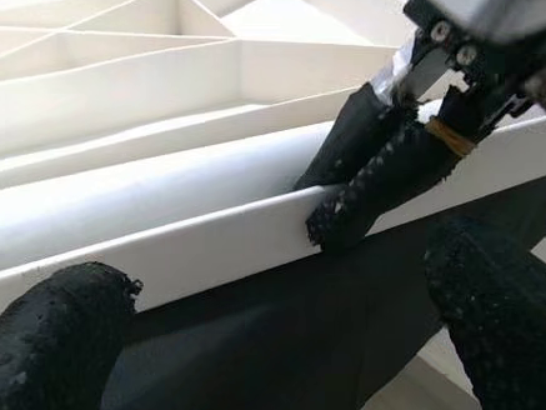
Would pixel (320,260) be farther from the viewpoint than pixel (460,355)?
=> Yes.
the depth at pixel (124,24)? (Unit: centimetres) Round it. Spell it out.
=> Thirty-four centimetres.
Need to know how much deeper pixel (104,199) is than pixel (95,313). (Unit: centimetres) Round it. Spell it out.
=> Ten centimetres.
